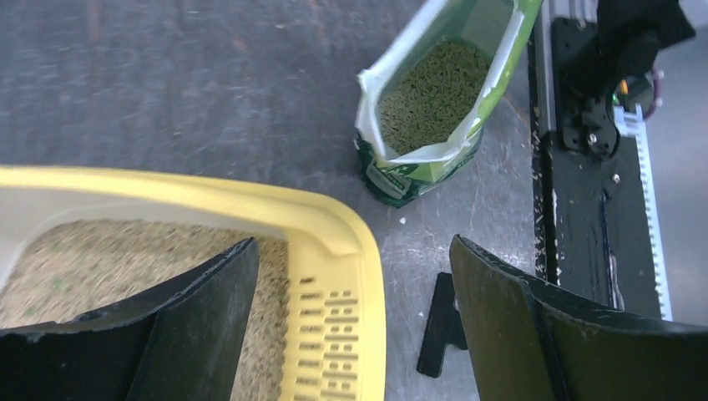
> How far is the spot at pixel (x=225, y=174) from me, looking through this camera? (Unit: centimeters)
39.0 cm.
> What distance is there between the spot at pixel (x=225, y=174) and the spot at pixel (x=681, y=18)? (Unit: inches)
18.1 in.
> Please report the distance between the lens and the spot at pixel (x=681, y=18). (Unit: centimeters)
32.2 cm.
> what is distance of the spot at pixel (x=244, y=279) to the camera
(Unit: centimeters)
12.9 cm.
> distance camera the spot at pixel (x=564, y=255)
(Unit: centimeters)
39.8 cm.
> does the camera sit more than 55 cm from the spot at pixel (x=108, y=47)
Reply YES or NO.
NO.
